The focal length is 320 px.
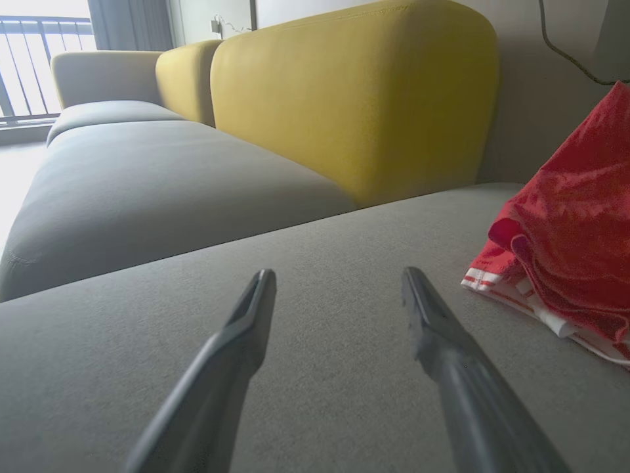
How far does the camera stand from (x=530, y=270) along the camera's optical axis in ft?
0.679

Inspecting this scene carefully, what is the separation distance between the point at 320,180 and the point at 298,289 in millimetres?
437

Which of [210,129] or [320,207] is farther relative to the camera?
[210,129]

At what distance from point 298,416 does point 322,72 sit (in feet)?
2.360

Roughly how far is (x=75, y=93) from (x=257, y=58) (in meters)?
1.934

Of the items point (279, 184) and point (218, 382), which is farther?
point (279, 184)

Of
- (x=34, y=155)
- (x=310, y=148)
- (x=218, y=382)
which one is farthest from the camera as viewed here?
(x=34, y=155)

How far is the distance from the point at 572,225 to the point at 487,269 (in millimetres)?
70

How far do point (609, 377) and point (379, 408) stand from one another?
14.3 centimetres

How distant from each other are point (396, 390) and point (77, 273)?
0.431m

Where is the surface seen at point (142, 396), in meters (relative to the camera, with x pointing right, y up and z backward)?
(-0.091, -0.085, -0.170)

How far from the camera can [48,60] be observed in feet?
9.549

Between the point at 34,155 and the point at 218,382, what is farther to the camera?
the point at 34,155

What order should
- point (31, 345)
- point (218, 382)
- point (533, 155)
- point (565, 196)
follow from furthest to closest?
point (533, 155) → point (565, 196) → point (31, 345) → point (218, 382)

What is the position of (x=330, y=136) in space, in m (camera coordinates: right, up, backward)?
(0.036, 0.225, -0.732)

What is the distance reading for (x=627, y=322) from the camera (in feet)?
0.599

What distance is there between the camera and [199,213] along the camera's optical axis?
1.659 ft

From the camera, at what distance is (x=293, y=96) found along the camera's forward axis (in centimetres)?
84.2

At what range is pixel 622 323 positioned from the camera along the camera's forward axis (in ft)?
0.602

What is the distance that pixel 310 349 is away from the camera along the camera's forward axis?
19.4 centimetres

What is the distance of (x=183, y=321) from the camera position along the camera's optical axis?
224 mm

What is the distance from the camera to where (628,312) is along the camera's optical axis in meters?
0.183

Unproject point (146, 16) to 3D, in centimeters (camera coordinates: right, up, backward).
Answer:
(-153.1, 200.2, -302.1)
